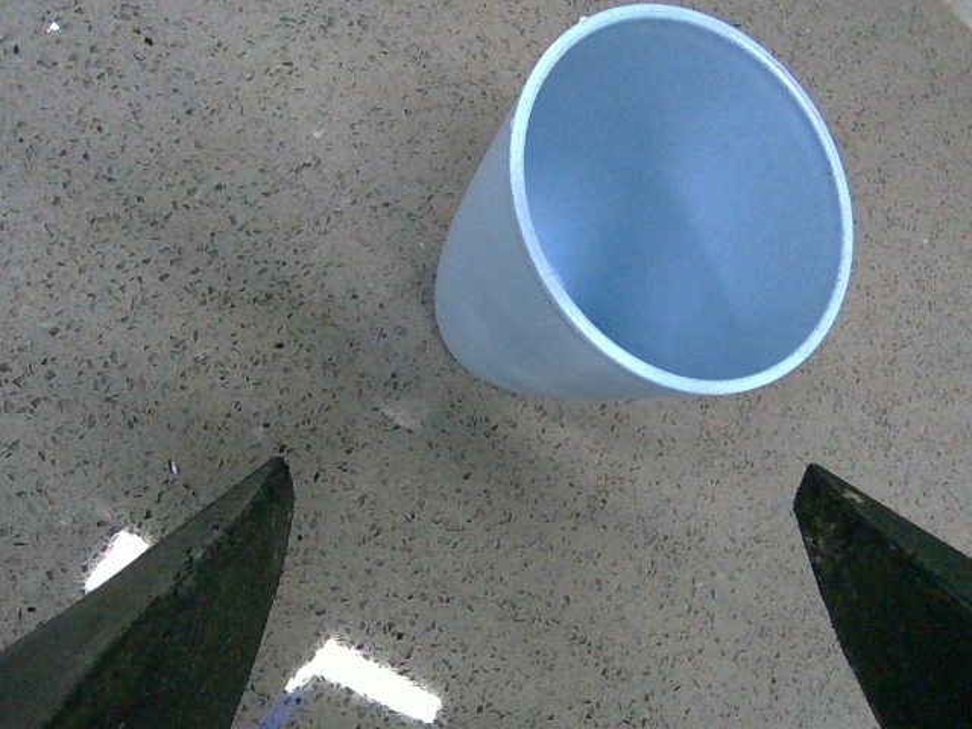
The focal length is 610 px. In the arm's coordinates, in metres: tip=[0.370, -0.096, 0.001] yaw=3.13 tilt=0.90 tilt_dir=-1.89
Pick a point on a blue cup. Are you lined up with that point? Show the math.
Blue cup: pixel (684, 199)
Spot straight below the gripper: (390, 531)
Offset right in the image ≈ 0.055 m
Offset up in the image ≈ 0.086 m
Image right, in the arm's axes = (cos(yaw), sin(yaw)) = (cos(3.13), sin(3.13)) = (-1.000, 0.012)
Image up, in the arm's axes = (-sin(yaw), cos(yaw)) = (-0.012, -1.000)
Move = offset right × image right + offset up × image up = 0.055 × (-1.000, 0.012) + 0.086 × (-0.012, -1.000) = (-0.056, -0.085) m
Target = tip + move = (0.370, -0.096) + (-0.056, -0.085) = (0.314, -0.181) m
Length of the move = √((-0.056)² + (-0.085)²) = 0.102 m
Lined up (within 0.02 m)? 0.102 ≥ 0.02, so no
